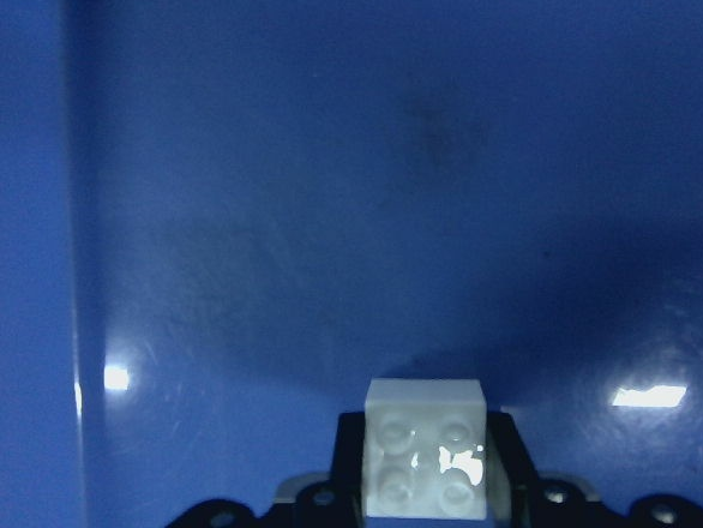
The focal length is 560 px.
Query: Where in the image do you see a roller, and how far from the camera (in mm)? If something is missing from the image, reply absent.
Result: absent
